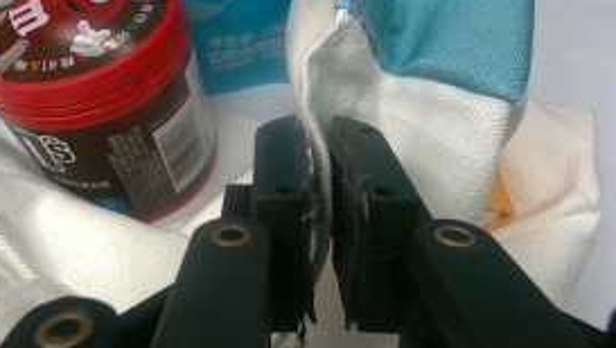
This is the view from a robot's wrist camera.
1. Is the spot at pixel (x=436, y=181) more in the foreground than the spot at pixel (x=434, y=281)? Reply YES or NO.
NO
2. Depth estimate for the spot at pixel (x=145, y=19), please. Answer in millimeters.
129 millimetres
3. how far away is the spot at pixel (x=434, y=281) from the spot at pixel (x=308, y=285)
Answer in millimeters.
23 millimetres
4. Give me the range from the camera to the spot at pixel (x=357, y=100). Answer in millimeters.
119 millimetres
